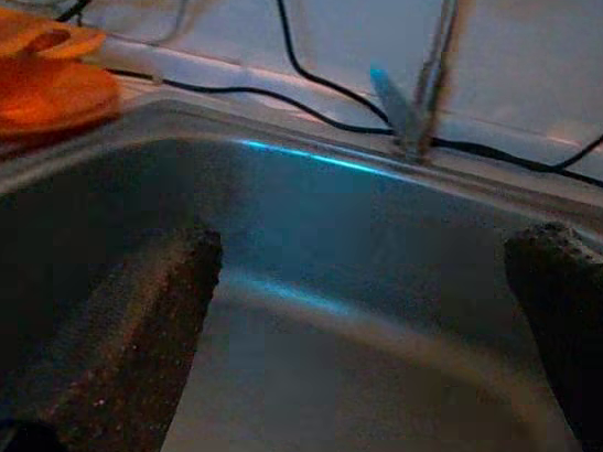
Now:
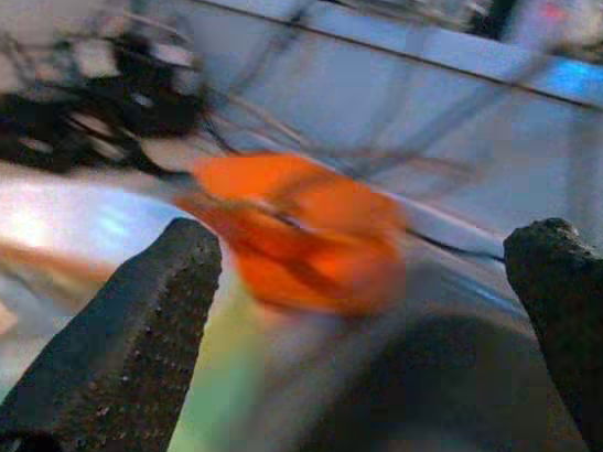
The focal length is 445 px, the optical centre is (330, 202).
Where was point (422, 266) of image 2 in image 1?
[160, 104]
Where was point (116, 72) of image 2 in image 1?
out of view
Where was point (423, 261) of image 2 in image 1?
[162, 100]
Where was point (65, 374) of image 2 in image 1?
on the gripper
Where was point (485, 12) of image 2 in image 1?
out of view
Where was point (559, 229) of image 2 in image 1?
on the gripper
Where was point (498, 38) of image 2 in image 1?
out of view
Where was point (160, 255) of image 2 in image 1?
on the gripper
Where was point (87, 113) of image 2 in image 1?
out of view
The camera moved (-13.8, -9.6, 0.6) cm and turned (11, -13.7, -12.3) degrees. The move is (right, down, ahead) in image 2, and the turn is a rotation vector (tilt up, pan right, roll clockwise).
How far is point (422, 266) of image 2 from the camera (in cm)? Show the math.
Same point in image 1: (160, 104)
Lens distortion: small
Corrected for the turn = (160, 104) rotated by (-11, 13.7, 12.3) degrees = (290, 173)
Disparity in x = 290 - 422 = -132 px
Pixels from centre = 290 - 330 = -40 px
Depth = (focal length * move right - pixels from centre * move ahead) / disparity = (445 * (-13.8) - (-40) * 0.6) / (-132) = (-6141 - (-24)) / (-132) = -6117 / (-132) = 46.3 cm
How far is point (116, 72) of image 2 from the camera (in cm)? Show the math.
Same point in image 1: out of view, so can't triangulate
Depth ~ 59.1 cm
